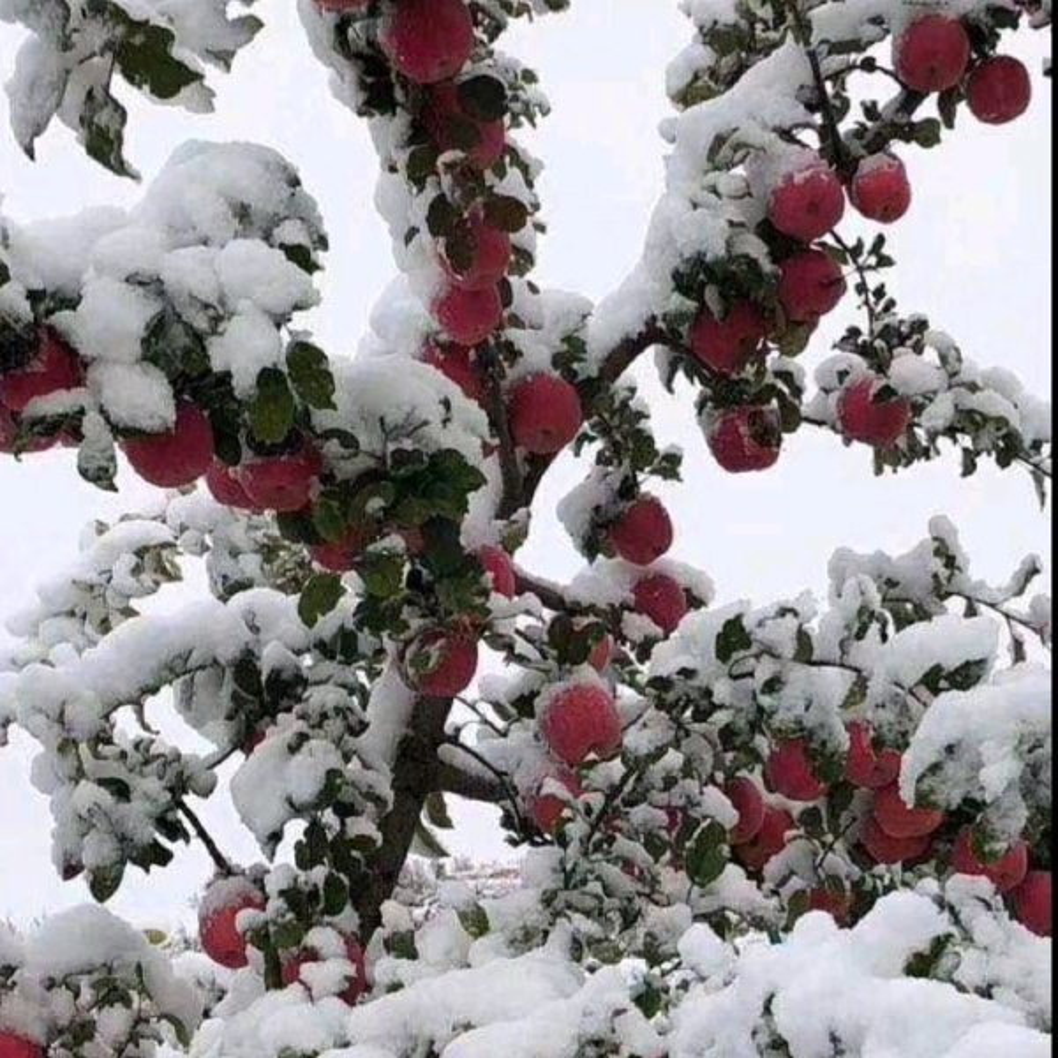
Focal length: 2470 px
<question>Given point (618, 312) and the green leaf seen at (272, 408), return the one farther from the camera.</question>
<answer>Point (618, 312)</answer>
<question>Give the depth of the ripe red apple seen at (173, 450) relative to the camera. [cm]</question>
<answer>216.5 cm</answer>
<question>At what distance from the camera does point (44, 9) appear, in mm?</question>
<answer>2080 mm</answer>
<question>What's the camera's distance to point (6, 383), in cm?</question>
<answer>208.9 cm</answer>
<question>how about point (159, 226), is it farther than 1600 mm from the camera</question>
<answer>Yes</answer>
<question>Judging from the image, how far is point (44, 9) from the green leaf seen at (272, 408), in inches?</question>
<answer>15.3 in</answer>
